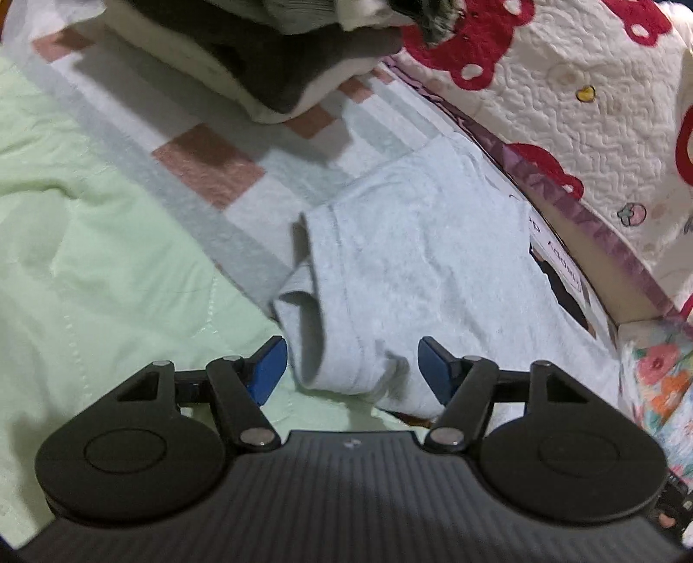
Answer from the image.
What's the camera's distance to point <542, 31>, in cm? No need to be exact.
37 cm
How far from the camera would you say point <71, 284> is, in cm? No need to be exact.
10 cm
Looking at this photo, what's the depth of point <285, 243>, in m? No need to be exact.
0.19 m
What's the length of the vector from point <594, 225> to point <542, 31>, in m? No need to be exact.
0.42 m
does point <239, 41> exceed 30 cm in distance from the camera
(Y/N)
N
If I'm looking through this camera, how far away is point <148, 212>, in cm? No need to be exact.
15 cm
